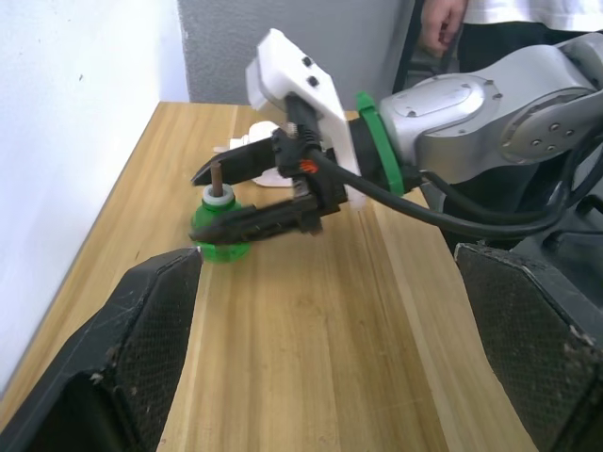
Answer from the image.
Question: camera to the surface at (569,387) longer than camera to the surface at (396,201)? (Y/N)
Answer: N

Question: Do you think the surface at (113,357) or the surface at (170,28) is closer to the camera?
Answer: the surface at (113,357)

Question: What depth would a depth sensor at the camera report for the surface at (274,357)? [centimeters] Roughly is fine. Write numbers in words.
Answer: twenty-two centimetres

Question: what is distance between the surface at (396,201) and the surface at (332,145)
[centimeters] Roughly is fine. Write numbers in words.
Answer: six centimetres

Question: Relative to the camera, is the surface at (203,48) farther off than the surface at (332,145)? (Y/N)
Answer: Y

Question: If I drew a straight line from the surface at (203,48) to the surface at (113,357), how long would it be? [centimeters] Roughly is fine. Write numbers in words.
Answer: sixty-three centimetres

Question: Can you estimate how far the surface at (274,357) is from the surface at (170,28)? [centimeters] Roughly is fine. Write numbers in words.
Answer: forty-eight centimetres

